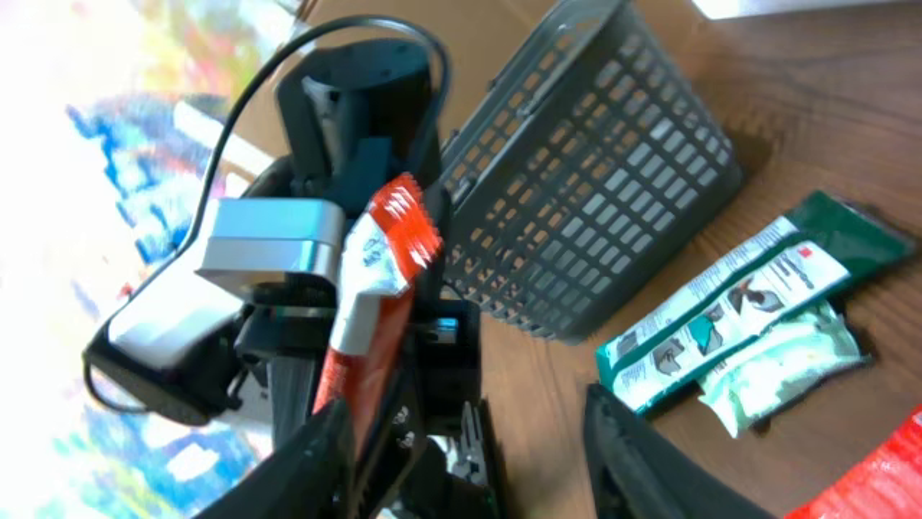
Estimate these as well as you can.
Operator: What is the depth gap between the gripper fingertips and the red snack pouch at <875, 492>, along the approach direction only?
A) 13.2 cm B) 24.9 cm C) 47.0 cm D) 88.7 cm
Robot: A
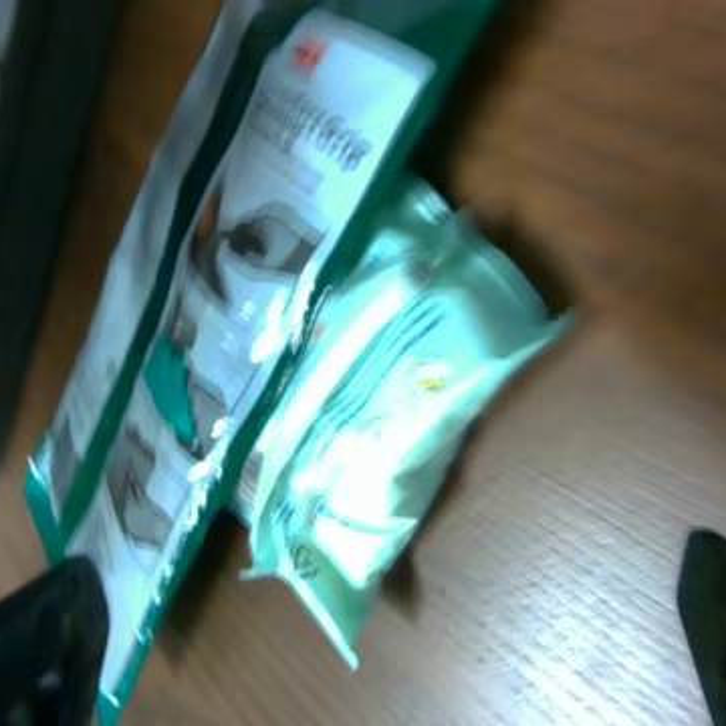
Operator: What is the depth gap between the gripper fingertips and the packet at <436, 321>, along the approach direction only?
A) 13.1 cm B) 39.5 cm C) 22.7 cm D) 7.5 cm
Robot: D
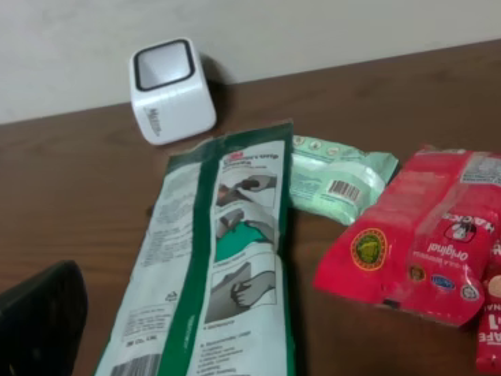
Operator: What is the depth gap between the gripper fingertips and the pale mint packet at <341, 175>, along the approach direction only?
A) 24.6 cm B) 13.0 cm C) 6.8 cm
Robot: A
